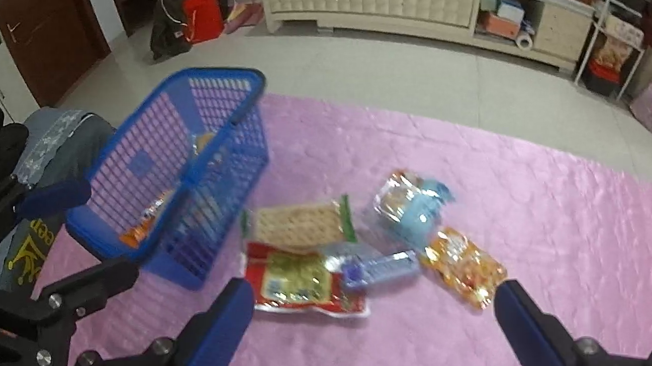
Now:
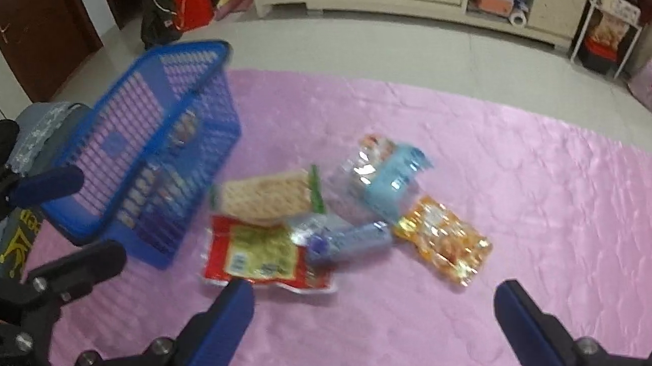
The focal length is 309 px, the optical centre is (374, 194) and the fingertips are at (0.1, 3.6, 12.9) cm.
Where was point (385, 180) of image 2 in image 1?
[414, 214]
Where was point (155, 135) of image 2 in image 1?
[185, 159]
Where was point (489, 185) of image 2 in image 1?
[503, 216]
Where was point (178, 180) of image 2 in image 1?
[213, 206]
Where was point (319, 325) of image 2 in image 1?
[353, 345]
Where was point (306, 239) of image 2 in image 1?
[340, 266]
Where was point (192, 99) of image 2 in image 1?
[230, 129]
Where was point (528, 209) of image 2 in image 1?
[538, 238]
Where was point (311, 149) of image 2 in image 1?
[339, 179]
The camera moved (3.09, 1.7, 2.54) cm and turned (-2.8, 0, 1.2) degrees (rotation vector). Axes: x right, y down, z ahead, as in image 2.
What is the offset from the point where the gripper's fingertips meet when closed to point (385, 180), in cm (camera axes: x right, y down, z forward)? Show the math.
Match in image 1: (414, 214)
Lens distortion: small
Corrected for the turn = (414, 214) rotated by (2.8, 0, -1.2) degrees = (414, 198)
Shift in x = 414 - 385 = 29 px
Pixels from centre = 414 - 374 = 40 px
Depth = (focal length * move right - pixels from centre * move ahead) / shift = (309 * 3.09 - 40 * 2.54) / 29 = (954.81 - 101.6) / 29 = 853.21 / 29 = 29.4 cm
Right of the camera = (x - centre x) * depth / focal length = (385 - 374) * 29.4 / 309 = 1.0 cm
Down from the camera = (y - centre y) * depth / focal length = (180 - 194) * 29.4 / 309 = -1.3 cm
Offset = (right, down, depth) - fingertips = (1.0, -1.3, 29.4) - (0.1, 3.6, 12.9) = (0.9, -4.9, 16.5) cm
Between the fingers? no
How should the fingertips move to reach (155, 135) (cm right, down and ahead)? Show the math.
Match in image 1: (185, 159)
Lens distortion: too large to triangulate
Depth by eye ≈ 21.5 cm
Right of the camera ≈ -19.1 cm
Down from the camera ≈ -5.1 cm
Offset = (right, down, depth) - fingertips = (-19.1, -5.1, 21.5) - (0.1, 3.6, 12.9) = (-19.2, -8.7, 8.6) cm
Between the fingers? no
